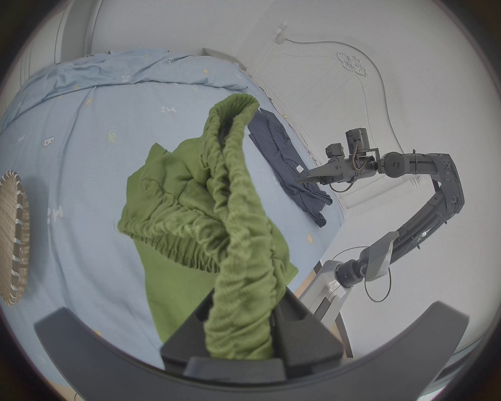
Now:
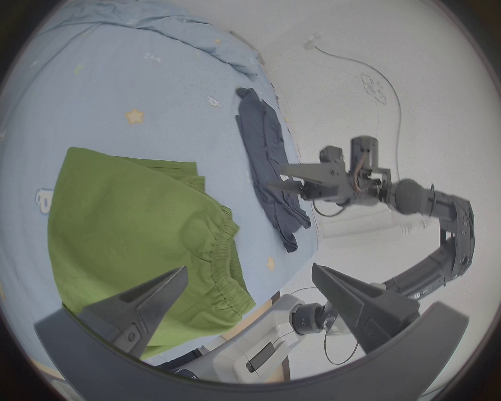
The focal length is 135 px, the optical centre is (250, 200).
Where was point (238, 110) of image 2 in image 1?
[249, 128]
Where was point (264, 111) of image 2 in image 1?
[267, 120]
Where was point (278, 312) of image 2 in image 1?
[325, 274]
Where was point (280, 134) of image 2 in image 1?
[285, 133]
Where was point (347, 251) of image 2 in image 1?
[370, 214]
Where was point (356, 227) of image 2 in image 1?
[372, 192]
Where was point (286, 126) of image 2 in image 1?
[287, 122]
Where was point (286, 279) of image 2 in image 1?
[325, 248]
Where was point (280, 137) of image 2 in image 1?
[286, 136]
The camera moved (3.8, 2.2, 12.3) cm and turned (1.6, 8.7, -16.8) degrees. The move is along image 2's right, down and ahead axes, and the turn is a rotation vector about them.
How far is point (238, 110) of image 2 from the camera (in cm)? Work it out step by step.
Same point in image 1: (249, 128)
Lens distortion: too large to triangulate
Depth ≈ 41.3 cm
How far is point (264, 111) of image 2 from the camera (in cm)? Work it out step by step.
Same point in image 1: (267, 120)
Lens distortion: too large to triangulate
Depth ≈ 50.5 cm
